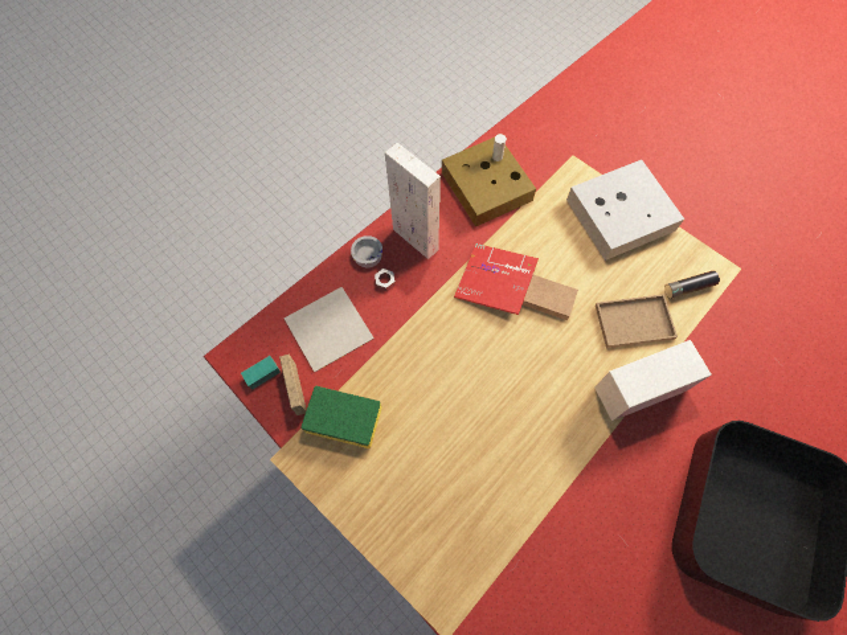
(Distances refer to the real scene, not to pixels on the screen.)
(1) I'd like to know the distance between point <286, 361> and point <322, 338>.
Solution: about 6.9 cm
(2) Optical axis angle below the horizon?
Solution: about 67°
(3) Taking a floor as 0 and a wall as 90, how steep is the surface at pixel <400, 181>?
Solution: about 90°
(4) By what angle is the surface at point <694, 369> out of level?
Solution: about 0°
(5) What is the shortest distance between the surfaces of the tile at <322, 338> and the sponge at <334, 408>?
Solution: about 2.7 cm
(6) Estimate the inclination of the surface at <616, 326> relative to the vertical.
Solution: about 90°
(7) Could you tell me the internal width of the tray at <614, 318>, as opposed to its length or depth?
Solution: about 5.8 cm
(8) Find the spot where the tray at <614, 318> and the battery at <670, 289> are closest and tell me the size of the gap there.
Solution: about 0.7 cm
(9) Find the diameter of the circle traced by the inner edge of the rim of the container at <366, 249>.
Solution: about 3.6 cm
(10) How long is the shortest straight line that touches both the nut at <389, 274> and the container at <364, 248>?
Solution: about 1.5 cm
